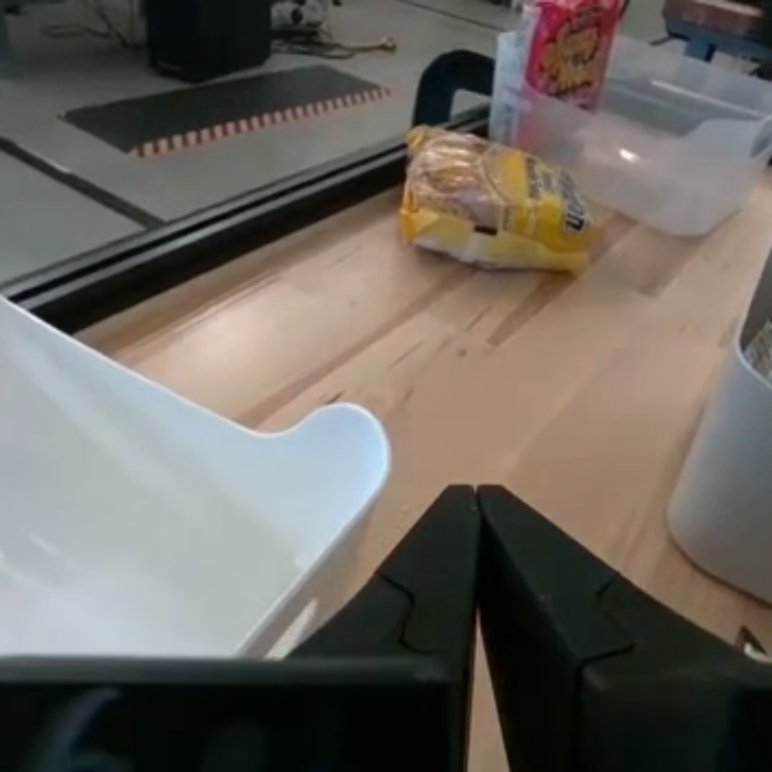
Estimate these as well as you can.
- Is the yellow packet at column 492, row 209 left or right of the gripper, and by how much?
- right by 29mm
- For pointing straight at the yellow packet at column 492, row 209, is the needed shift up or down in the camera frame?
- up
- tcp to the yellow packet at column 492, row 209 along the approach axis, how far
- 300mm
